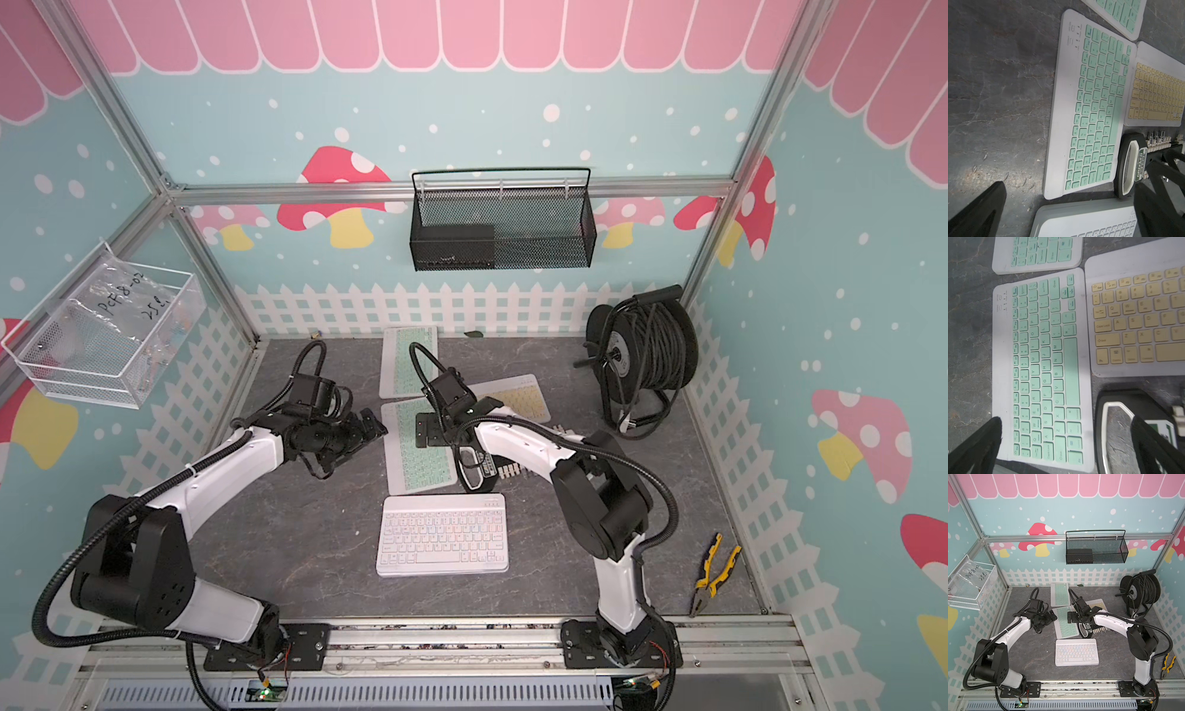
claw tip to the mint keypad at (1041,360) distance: 0.117 m
